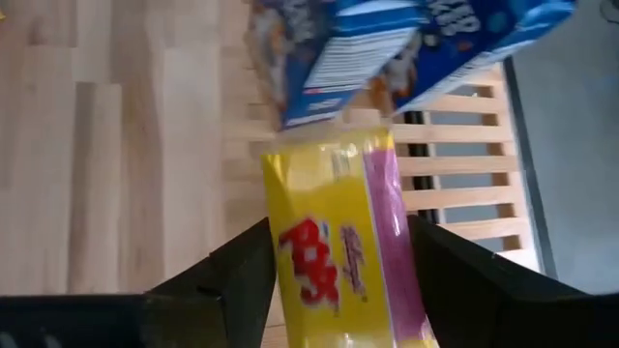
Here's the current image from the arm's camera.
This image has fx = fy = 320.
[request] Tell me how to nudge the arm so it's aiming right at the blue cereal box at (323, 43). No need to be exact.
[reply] Needs 8 millimeters to the left and 60 millimeters up to point at the blue cereal box at (323, 43).
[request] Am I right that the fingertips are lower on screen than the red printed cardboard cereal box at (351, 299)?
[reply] No.
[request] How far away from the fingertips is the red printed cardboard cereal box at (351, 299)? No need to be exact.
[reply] About 27 millimeters.
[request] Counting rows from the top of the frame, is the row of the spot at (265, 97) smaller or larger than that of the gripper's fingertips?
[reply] The row number is smaller for the spot at (265, 97).
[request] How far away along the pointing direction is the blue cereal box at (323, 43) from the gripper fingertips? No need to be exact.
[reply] The blue cereal box at (323, 43) is 39 millimeters ahead.
